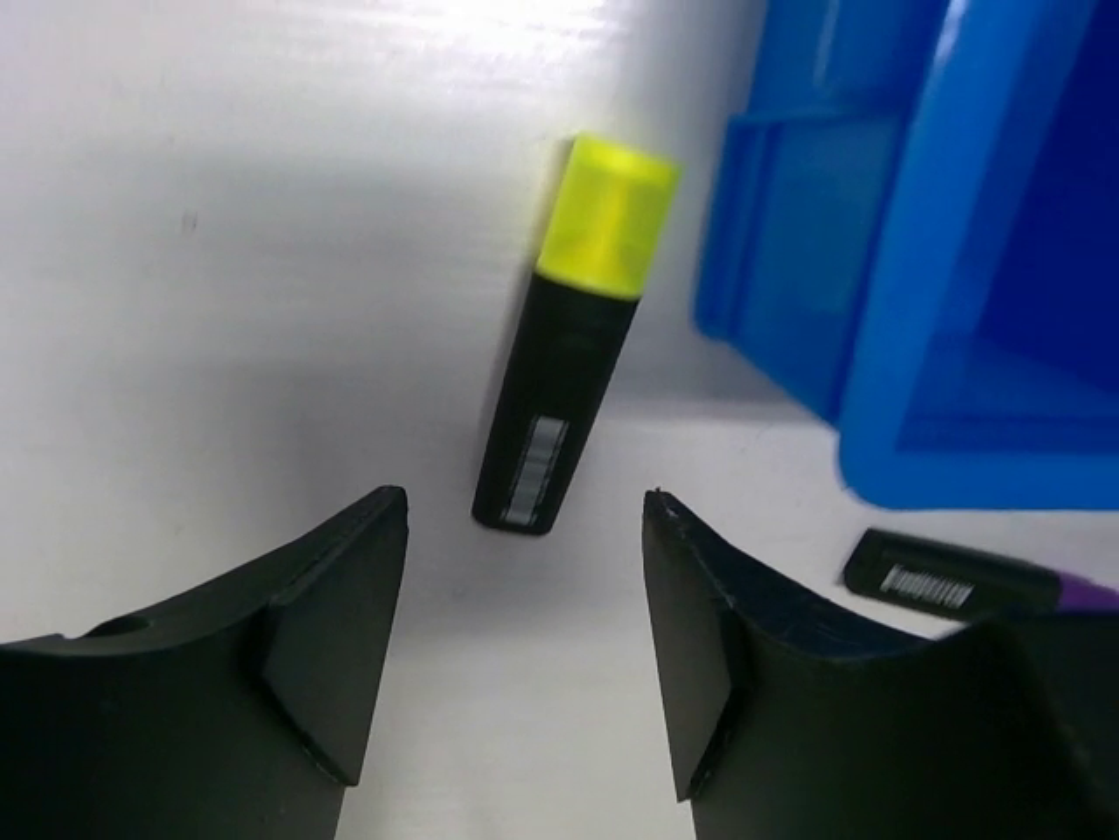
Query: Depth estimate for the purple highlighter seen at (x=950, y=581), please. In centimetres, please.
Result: I'd say 22.5 cm.
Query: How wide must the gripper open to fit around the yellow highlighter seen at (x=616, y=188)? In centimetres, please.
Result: Approximately 2.6 cm.
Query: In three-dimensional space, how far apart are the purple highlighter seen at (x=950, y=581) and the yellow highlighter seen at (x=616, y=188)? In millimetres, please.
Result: ~173 mm
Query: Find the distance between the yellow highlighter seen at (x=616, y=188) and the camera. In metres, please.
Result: Approximately 0.154 m.
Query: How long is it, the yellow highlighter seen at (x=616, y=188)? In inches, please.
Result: I'd put the yellow highlighter seen at (x=616, y=188) at 4.0 in.
